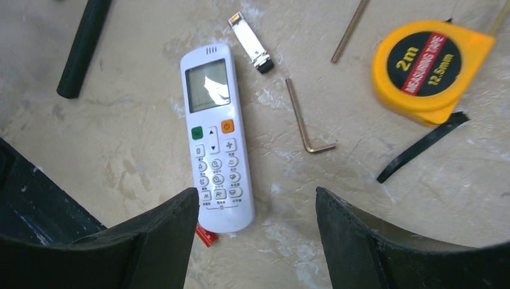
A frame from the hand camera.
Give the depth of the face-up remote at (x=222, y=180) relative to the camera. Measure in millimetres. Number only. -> 196
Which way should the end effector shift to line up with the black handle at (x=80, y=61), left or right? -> left
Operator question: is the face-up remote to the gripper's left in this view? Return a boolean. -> True
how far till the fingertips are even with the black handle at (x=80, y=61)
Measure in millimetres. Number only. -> 162
